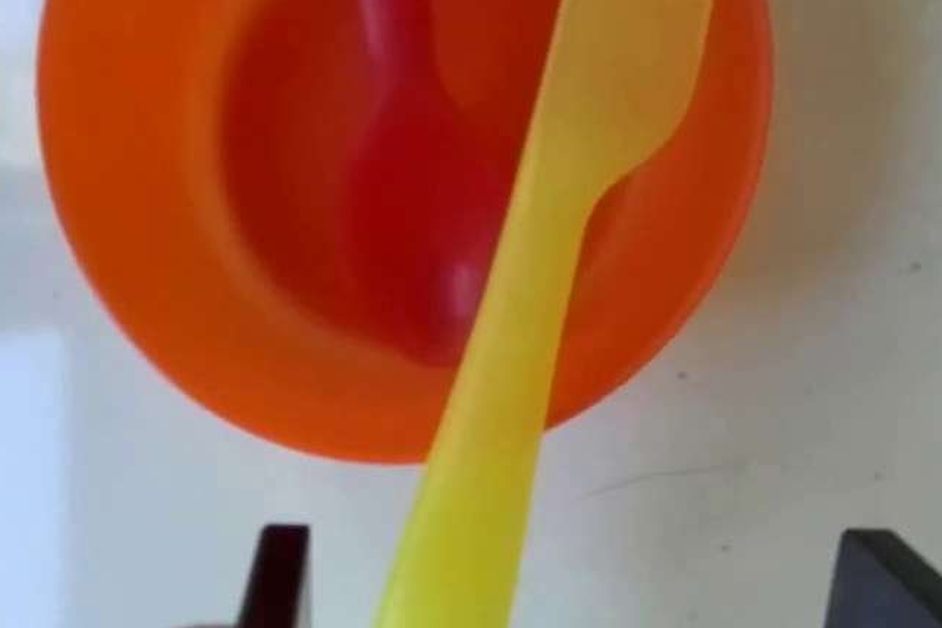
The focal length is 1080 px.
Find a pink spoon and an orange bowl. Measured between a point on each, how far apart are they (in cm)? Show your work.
Pink spoon: at (426, 184), depth ≈ 20.3 cm
Orange bowl: at (204, 69), depth ≈ 21.1 cm
Offset across the image ≈ 4.9 cm
Depth offset = 21.1 - 20.3 = 0.8 cm
Total distance = sqrt(offset across the image^2 + depth offset^2) = sqrt(4.9^2 + 0.8^2) = 5.0 cm
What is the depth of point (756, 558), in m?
0.216
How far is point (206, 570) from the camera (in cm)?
24.1
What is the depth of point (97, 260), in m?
0.182
